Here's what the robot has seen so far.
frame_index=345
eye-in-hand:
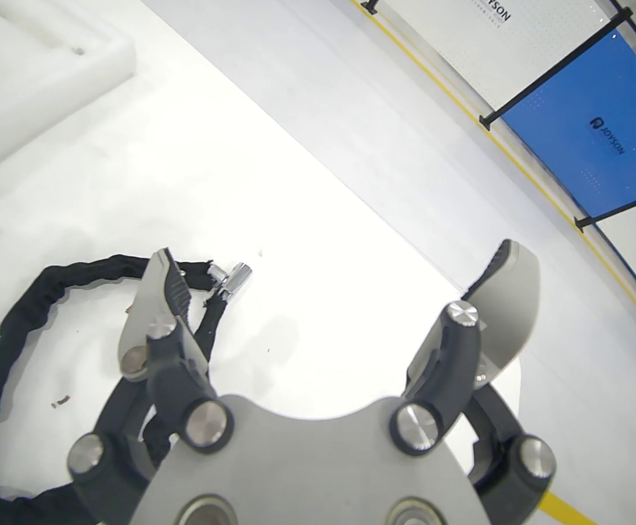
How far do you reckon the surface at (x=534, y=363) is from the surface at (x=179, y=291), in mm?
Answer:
around 1951 millimeters
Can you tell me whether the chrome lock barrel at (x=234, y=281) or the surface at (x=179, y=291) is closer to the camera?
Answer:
the surface at (x=179, y=291)
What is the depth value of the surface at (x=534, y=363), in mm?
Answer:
around 1500 millimeters
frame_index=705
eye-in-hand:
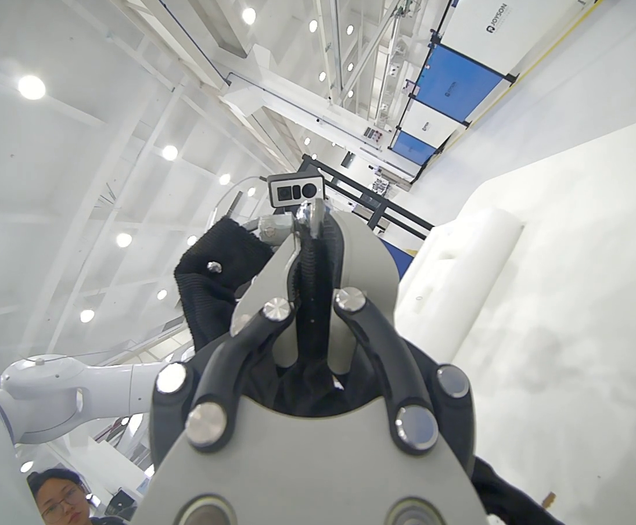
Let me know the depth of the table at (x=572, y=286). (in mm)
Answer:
around 213 millimeters
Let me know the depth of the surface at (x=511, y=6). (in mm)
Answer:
around 1978 millimeters
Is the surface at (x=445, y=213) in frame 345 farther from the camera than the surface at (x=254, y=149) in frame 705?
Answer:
no
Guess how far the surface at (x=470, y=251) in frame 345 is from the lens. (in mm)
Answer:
around 1561 millimeters
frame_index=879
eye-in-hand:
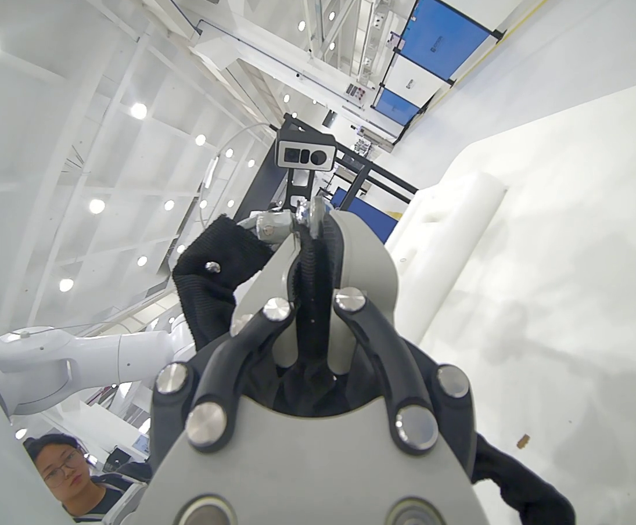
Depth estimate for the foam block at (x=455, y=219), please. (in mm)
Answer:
around 338 millimeters
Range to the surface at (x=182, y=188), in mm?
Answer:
around 5043 millimeters
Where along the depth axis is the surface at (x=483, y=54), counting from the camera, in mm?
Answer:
around 2642 millimeters
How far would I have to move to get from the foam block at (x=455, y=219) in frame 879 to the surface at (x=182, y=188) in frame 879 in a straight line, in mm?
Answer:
around 5567 millimeters
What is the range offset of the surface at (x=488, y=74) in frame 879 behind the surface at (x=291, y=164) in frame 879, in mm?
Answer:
around 2081 millimeters
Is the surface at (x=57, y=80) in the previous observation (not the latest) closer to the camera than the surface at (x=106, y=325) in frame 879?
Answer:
yes
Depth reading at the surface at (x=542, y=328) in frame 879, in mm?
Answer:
around 200 millimeters
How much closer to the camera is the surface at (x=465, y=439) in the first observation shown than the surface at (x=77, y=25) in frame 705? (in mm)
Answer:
2073 millimeters
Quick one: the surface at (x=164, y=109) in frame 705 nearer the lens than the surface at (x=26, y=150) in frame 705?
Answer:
no
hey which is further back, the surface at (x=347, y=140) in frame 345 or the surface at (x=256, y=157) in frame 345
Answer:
the surface at (x=347, y=140) in frame 345
